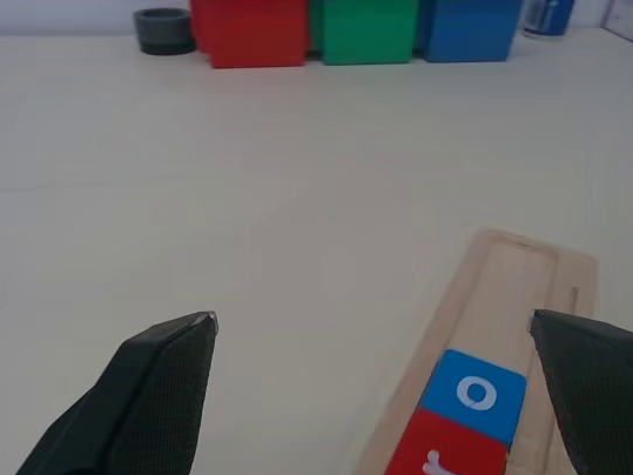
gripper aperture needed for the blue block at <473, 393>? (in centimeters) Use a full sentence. The width across the blue block at <473, 393> works out to 3.2 cm.
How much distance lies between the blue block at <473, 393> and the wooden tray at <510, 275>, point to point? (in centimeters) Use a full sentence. The vector from the blue block at <473, 393> to the wooden tray at <510, 275> has a length of 8.7 cm.
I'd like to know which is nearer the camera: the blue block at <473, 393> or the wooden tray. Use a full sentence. In the depth comparison of the blue block at <473, 393> and the wooden tray, the closer one is the blue block.
